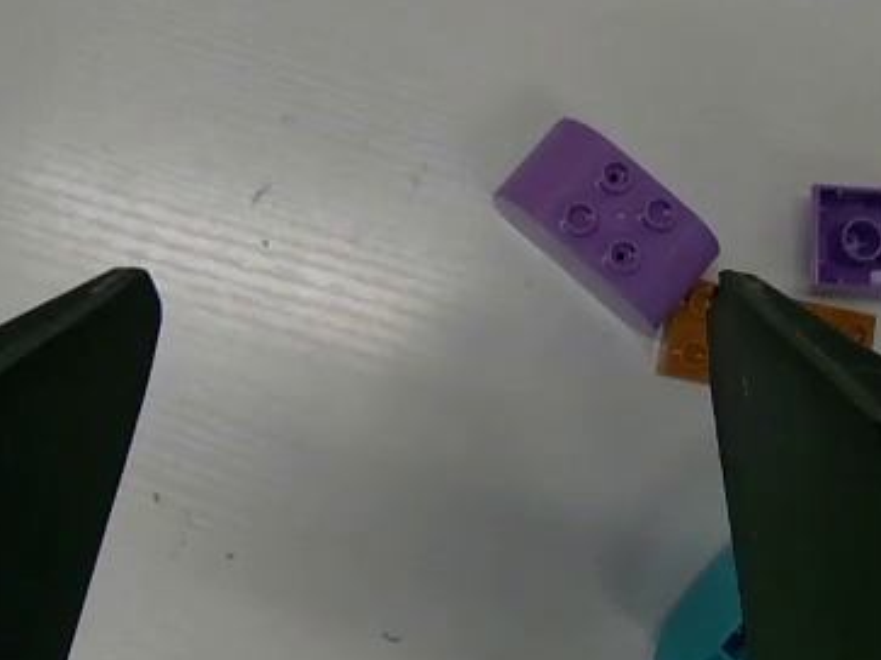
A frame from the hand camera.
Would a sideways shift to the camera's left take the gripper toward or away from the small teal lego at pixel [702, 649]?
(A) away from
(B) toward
A
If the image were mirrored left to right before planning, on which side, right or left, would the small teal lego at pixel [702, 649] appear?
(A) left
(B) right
A
